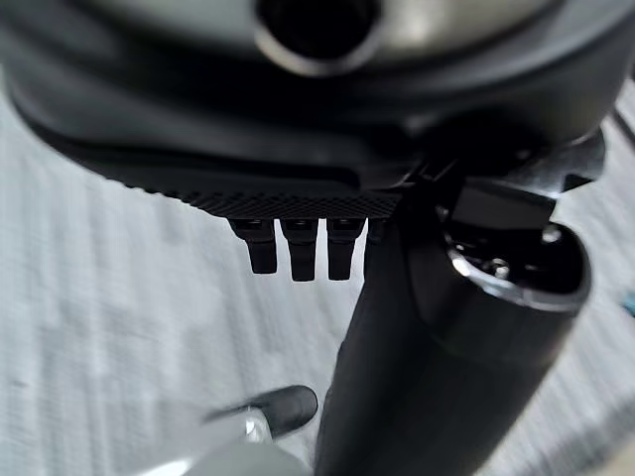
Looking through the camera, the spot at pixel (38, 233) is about 589 millimeters away.
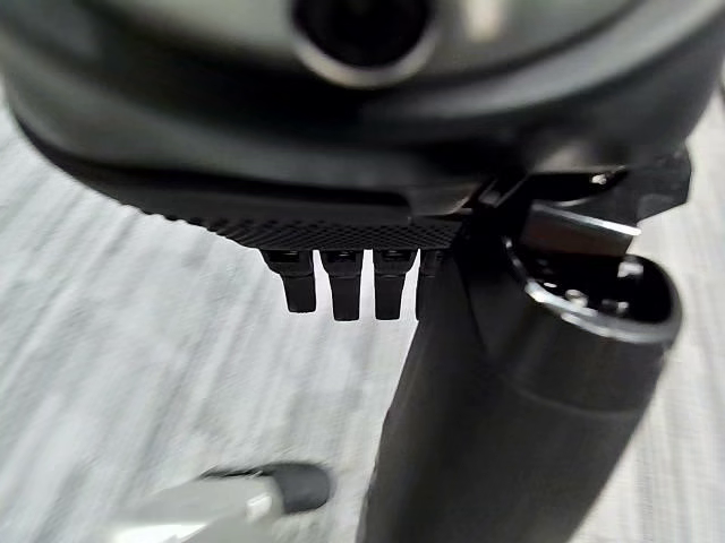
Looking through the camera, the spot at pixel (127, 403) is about 535 millimeters away.
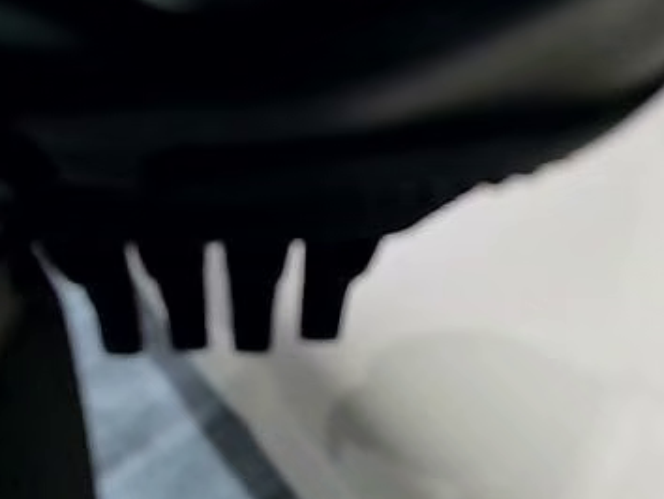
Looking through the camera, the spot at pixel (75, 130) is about 56 millimeters away.
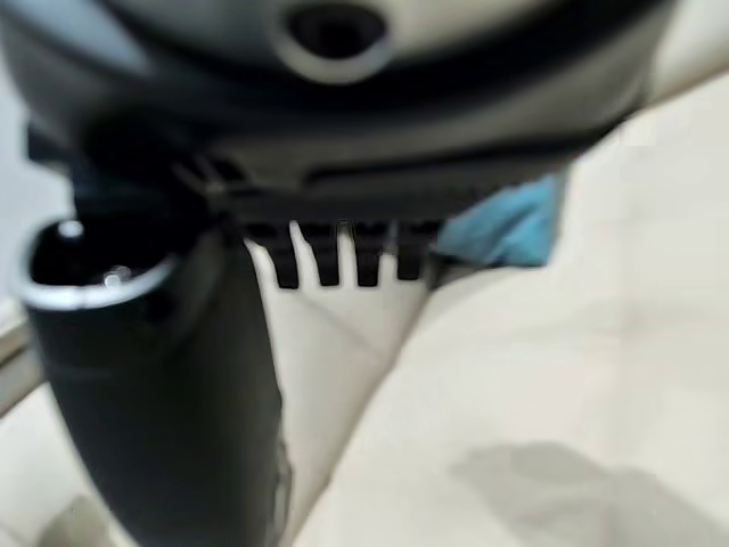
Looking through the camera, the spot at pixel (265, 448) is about 107 millimeters away.
